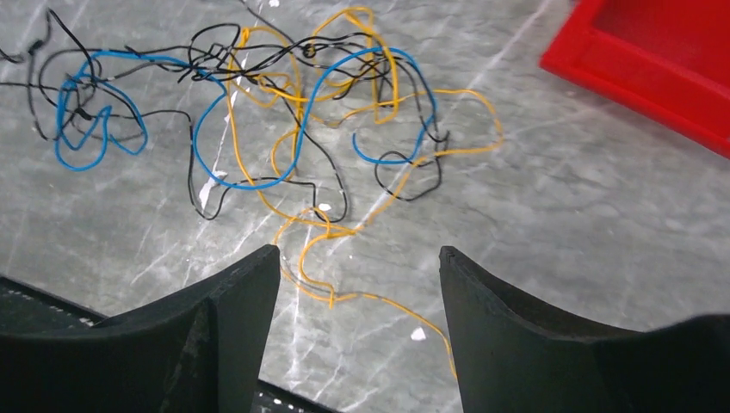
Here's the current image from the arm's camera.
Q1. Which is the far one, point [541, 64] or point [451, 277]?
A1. point [541, 64]

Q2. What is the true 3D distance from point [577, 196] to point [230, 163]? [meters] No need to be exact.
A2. 0.23

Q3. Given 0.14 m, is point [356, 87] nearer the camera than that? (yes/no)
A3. no

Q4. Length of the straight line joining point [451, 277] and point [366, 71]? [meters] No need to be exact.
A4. 0.17

